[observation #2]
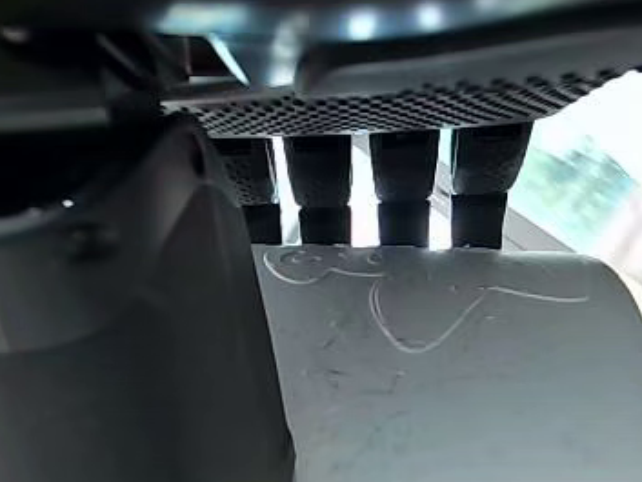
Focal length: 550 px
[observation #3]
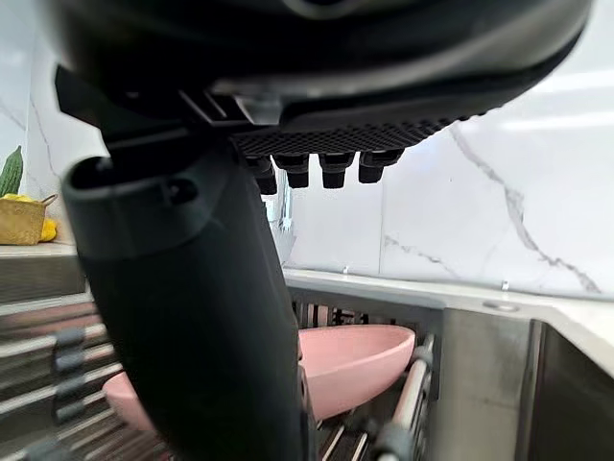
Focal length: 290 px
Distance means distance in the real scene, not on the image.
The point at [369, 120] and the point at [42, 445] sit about 31 cm from each other.
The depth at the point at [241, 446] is 7 cm.
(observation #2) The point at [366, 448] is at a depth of 9 cm.
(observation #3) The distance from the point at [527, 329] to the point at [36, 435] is 37 cm.
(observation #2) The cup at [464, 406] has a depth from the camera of 9 cm.
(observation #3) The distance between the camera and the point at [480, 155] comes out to 38 cm.
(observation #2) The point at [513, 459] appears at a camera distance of 9 cm.
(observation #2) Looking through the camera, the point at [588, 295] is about 11 cm away.
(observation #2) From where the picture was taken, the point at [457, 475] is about 9 cm away.
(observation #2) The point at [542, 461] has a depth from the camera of 9 cm.
